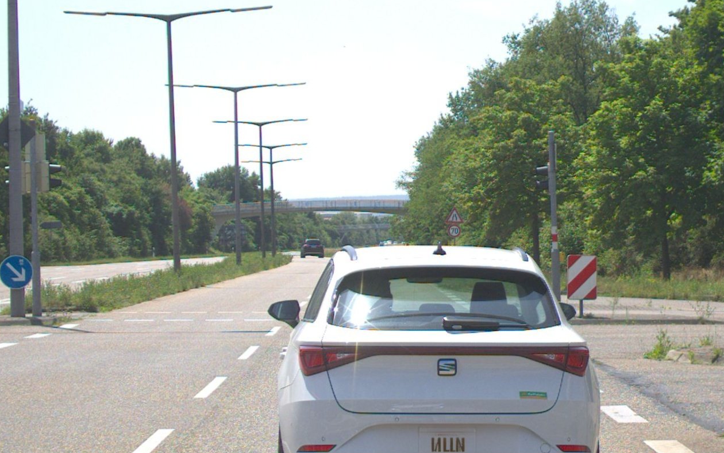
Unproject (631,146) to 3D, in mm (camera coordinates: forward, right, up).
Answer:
(59083, 8098, 2392)

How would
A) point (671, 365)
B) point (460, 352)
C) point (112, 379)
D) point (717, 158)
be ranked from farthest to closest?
1. point (717, 158)
2. point (671, 365)
3. point (112, 379)
4. point (460, 352)

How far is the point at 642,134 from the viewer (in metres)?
60.7

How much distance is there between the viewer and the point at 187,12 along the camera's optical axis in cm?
6523

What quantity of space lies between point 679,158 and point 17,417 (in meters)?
44.1

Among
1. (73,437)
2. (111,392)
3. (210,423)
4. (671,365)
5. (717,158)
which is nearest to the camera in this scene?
(73,437)

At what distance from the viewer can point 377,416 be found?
955 cm

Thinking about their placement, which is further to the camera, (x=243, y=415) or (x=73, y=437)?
(x=243, y=415)

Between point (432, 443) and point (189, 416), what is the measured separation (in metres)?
7.11

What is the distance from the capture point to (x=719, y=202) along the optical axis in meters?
59.1

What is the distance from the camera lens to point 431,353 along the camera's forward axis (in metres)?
9.58

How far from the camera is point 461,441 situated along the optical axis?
9582 millimetres

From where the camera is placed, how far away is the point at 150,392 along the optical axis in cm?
1903

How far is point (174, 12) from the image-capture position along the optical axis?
214 ft

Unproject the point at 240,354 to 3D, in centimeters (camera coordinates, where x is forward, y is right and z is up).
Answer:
(2488, -153, -160)

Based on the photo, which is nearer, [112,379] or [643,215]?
[112,379]

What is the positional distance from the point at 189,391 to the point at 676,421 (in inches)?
209

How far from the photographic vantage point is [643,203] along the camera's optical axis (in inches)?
2331

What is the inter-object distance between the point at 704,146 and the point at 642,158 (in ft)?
6.56

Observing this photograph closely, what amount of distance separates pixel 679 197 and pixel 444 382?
5060 centimetres

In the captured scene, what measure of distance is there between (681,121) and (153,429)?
45.5 m

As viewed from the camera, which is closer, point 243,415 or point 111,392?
point 243,415

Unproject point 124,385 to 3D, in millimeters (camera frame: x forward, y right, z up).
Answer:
(19699, -2360, -1576)
